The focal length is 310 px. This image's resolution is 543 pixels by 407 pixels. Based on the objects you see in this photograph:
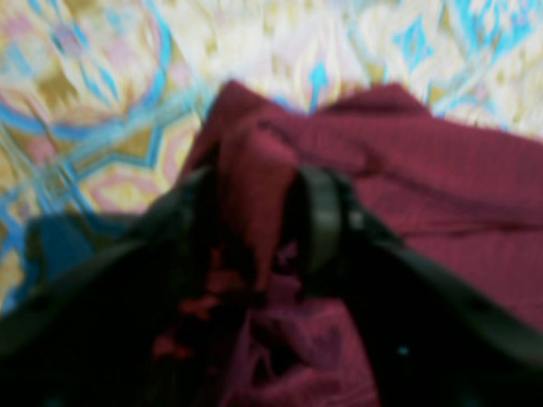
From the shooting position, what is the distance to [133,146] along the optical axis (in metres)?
0.141

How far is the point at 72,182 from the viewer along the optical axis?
0.133 m

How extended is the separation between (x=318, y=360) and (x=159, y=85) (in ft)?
0.491

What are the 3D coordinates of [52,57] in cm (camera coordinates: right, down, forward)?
(-9.6, -6.4, 13.2)

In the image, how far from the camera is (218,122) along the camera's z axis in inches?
5.91

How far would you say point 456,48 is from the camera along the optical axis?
0.685 feet

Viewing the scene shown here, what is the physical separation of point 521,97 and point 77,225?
29.8 cm

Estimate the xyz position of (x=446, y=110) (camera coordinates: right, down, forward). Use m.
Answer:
(0.115, -0.061, 0.204)

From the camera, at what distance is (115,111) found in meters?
0.140

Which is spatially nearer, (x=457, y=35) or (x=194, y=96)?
(x=194, y=96)

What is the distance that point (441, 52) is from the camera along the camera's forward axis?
20.4cm

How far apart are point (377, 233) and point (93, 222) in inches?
4.70

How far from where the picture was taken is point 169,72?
0.485ft

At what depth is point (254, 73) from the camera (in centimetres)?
16.2

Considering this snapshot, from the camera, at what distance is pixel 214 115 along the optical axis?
0.152 meters

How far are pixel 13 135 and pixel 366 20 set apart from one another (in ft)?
0.639

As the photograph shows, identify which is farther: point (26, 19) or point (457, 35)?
point (457, 35)

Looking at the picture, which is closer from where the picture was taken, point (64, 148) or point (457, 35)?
point (64, 148)

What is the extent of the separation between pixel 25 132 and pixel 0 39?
1.60 inches

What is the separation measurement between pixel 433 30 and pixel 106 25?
0.640ft

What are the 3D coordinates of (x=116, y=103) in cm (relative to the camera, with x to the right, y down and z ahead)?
(-7.1, -4.6, 14.0)
